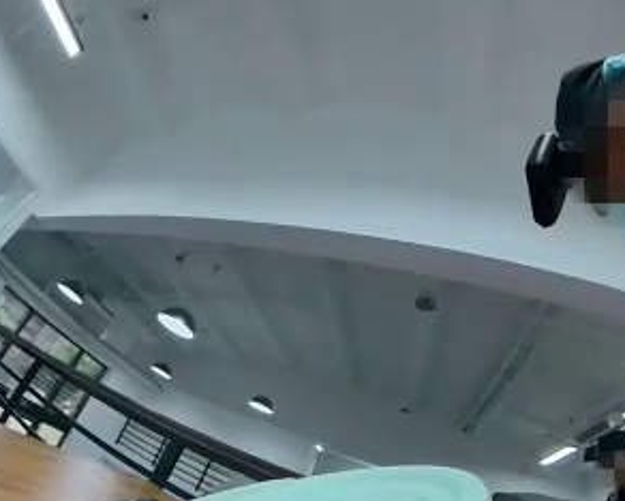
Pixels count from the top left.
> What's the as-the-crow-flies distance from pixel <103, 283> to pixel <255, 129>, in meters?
4.336 m.
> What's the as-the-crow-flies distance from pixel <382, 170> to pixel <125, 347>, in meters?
6.236 m.
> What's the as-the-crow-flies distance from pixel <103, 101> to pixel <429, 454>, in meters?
7.189 m.
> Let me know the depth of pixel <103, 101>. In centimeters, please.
351.8 cm.
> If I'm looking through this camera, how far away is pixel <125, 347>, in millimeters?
5988 mm.
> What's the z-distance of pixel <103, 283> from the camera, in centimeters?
546.2 cm.
